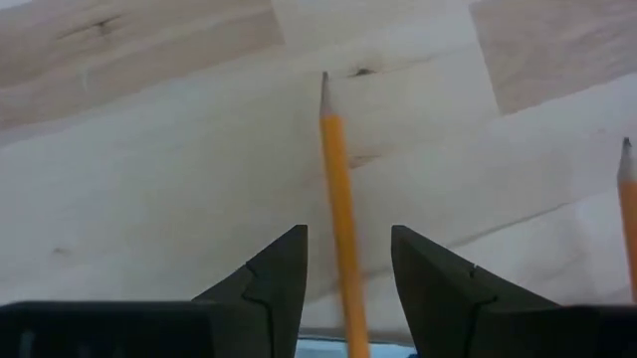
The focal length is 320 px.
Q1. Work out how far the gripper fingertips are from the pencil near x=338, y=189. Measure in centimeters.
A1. It measures 2.0 centimeters.

